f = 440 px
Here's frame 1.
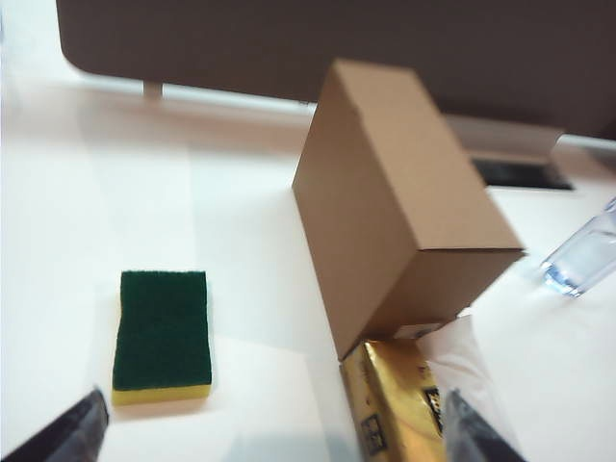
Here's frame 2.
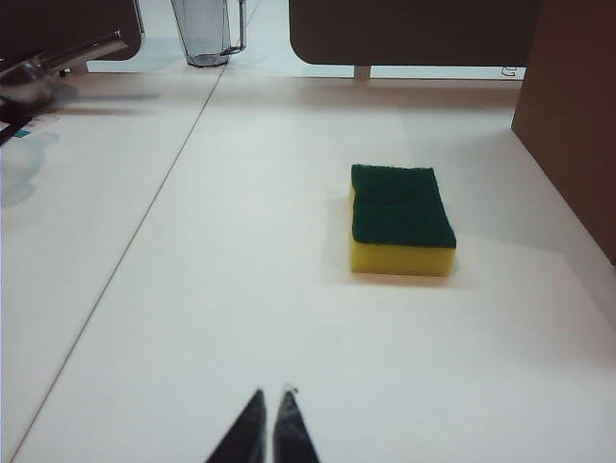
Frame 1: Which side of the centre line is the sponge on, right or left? Left
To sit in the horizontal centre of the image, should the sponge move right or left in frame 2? Left
